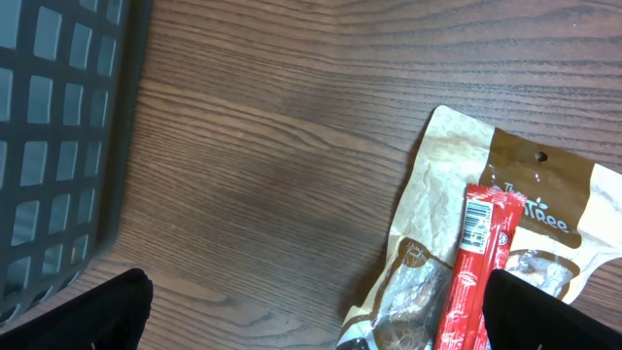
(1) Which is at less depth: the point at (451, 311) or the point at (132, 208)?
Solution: The point at (451, 311) is closer to the camera.
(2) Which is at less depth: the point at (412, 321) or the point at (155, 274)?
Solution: The point at (412, 321) is closer to the camera.
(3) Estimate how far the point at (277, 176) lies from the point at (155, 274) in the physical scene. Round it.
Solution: That's roughly 0.15 m.
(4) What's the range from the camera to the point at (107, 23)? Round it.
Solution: Roughly 0.21 m.
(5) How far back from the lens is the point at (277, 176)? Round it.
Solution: Approximately 0.26 m.
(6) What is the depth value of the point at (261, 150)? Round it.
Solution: That's 0.26 m.
